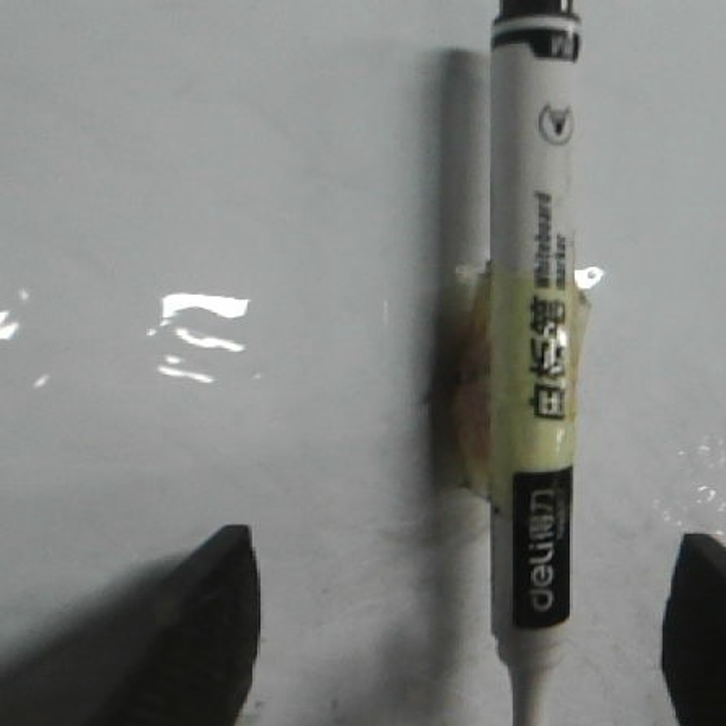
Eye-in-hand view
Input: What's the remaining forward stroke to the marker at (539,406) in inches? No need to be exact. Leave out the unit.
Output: 1
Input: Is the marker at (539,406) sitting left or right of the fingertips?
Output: right
